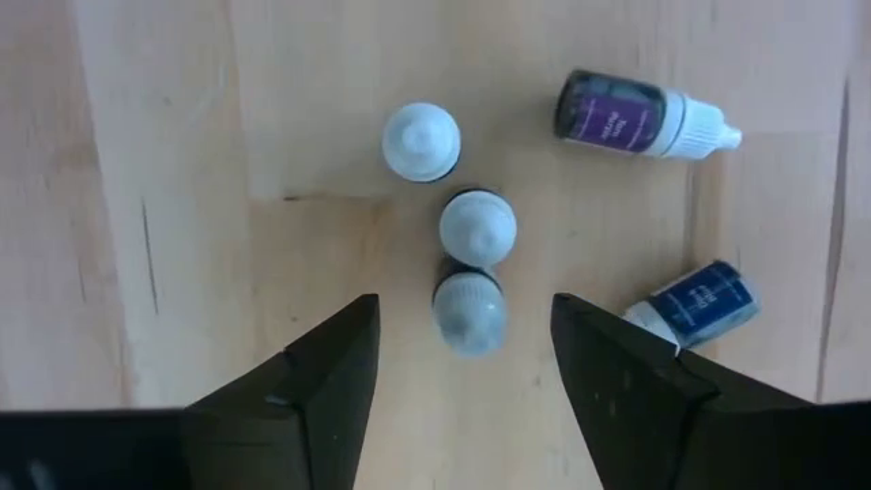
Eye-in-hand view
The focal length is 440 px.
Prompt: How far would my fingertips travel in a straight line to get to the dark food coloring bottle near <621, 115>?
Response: 6.3cm.

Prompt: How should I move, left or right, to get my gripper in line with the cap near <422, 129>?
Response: Left.

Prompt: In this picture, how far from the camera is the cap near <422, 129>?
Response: 9.0cm.

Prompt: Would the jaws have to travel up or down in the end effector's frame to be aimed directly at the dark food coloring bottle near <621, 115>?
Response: Up.

